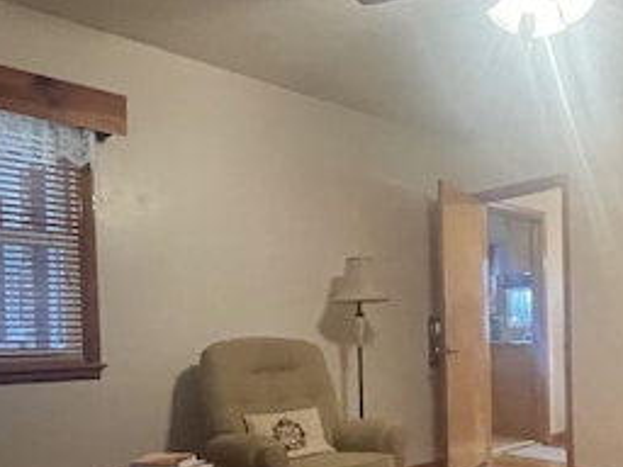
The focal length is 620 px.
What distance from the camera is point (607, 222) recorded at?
3.81 metres

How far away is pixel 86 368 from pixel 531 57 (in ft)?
9.16

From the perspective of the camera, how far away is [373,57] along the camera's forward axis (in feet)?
11.5

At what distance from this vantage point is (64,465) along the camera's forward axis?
3.06 m

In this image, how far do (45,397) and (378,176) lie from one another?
241 cm

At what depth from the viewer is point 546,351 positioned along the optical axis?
536 cm

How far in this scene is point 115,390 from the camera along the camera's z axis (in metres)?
3.26

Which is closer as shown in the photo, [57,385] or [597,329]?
[57,385]

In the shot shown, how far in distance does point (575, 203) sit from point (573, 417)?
145 centimetres

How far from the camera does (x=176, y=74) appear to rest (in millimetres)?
3687

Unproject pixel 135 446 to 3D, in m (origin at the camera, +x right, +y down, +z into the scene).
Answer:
(-0.87, 1.11, 3.25)

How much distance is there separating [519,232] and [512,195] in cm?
167

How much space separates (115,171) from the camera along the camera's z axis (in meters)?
3.45

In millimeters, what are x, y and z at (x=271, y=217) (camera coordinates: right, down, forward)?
(-194, -58, 3877)

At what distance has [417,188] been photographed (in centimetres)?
455

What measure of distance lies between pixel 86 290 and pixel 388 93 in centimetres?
205

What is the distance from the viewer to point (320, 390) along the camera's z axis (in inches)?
134

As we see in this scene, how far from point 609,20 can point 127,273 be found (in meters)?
2.67

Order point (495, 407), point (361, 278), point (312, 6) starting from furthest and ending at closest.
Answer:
point (495, 407) → point (361, 278) → point (312, 6)

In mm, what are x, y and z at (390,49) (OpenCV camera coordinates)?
(449, -911, 3393)

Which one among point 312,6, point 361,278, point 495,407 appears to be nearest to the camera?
point 312,6

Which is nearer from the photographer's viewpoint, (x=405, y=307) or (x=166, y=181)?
(x=166, y=181)

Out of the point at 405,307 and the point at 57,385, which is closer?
the point at 57,385
